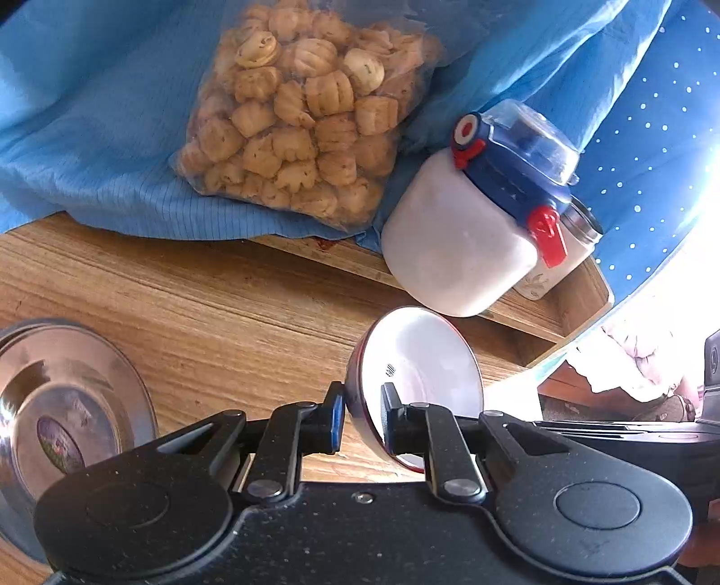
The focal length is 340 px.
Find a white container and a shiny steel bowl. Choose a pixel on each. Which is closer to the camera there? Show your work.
White container: at (453, 248), depth ≈ 21.2 cm
Shiny steel bowl: at (86, 389), depth ≈ 16.2 cm
Comparison: 16.2 < 21.2
Answer: shiny steel bowl
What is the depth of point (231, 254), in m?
0.30
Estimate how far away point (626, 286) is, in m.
0.35
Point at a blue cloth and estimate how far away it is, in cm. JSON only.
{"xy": [136, 84], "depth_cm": 19.6}
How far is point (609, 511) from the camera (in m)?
0.04
